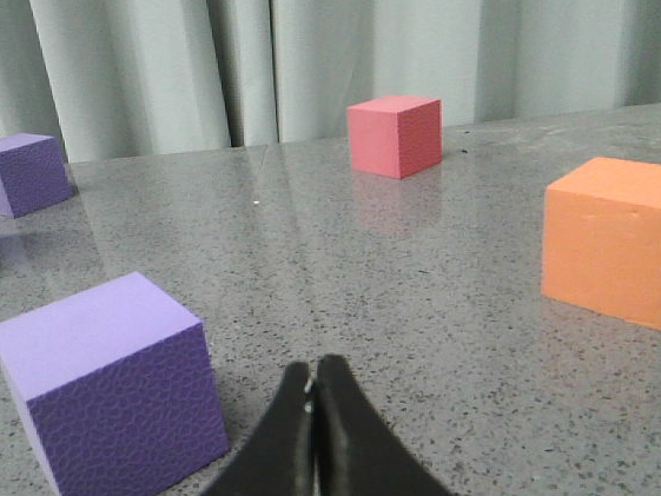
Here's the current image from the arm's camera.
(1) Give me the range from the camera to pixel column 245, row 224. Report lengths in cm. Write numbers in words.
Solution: Forty-five centimetres
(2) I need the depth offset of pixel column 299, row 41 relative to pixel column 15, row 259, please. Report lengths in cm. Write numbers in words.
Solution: Twenty-two centimetres
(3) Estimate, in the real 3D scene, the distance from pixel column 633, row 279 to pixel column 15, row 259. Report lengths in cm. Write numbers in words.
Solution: Forty-one centimetres
